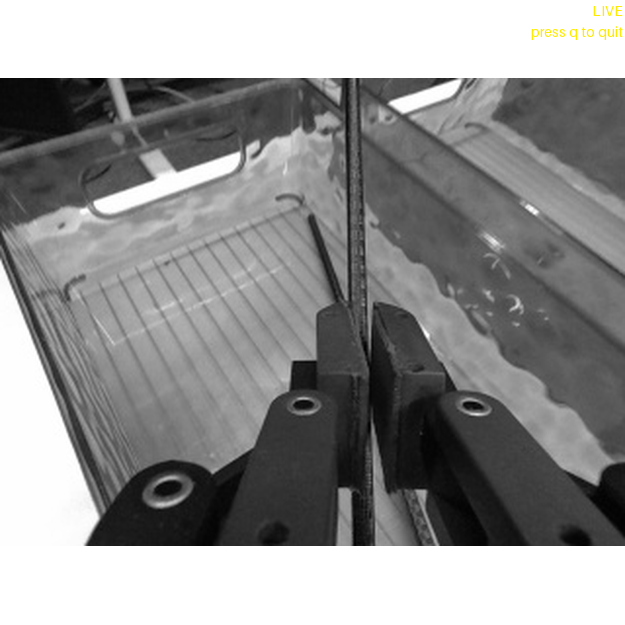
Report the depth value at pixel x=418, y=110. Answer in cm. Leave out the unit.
30.2

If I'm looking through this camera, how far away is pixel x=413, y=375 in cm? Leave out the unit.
7.7

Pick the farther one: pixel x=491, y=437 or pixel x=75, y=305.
pixel x=75, y=305

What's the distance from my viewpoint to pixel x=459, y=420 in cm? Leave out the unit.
6.8

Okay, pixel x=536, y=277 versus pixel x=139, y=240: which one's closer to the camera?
pixel x=536, y=277

